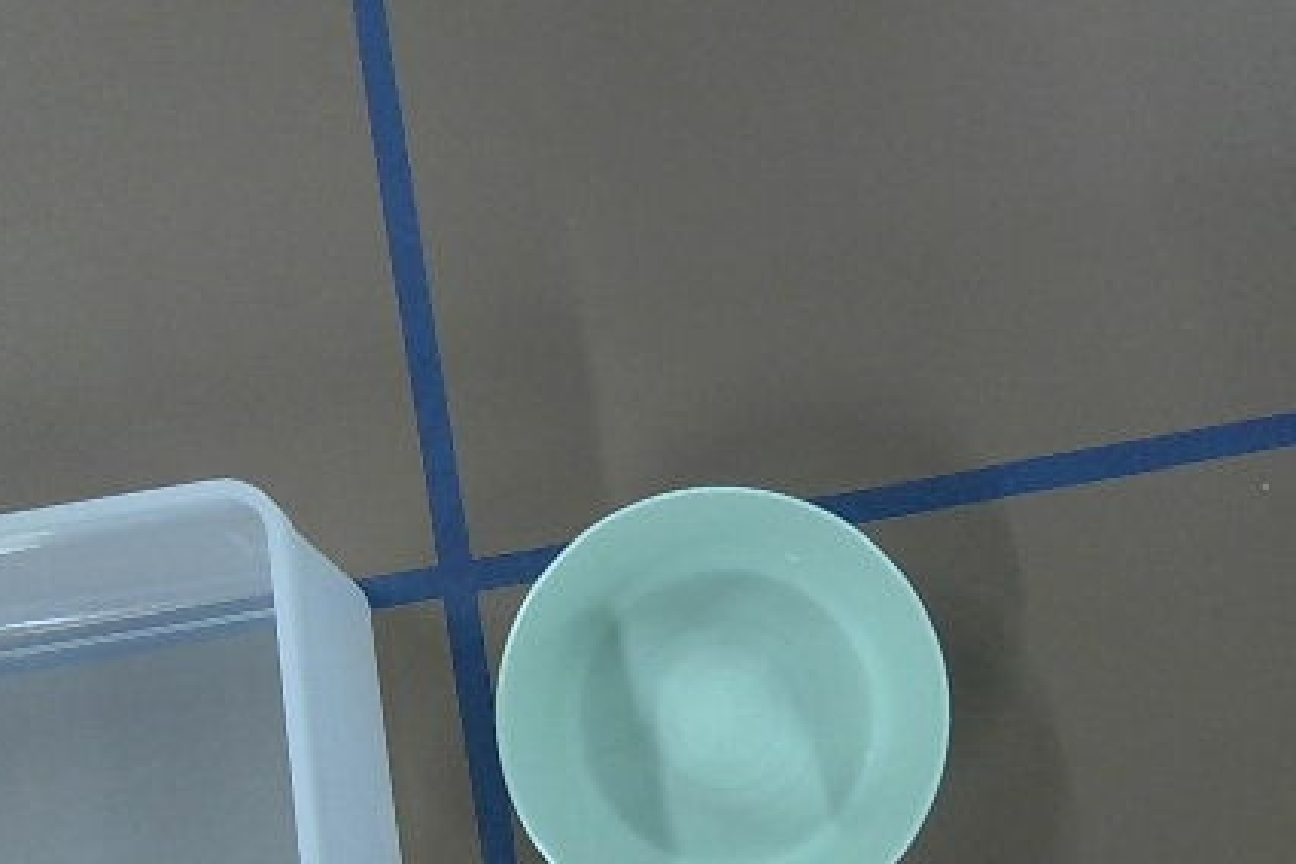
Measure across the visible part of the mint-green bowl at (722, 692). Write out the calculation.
Actual size ≈ 12.0 cm
Opposite edges: (497, 714), (947, 714)
Size in the image = 947 - 497 = 450 px
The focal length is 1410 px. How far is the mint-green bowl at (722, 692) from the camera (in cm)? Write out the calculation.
Distance = focal length * actual size / size in the image = 1410 * 12.0 / 450 = 37.6 cm
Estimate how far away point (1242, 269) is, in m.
0.43
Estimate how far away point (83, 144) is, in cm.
44.2
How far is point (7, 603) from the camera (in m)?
0.39
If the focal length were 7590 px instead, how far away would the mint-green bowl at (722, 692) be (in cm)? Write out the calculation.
Distance = focal length * actual size / size in the image = 7590 * 12.0 / 450 = 202.4 cm
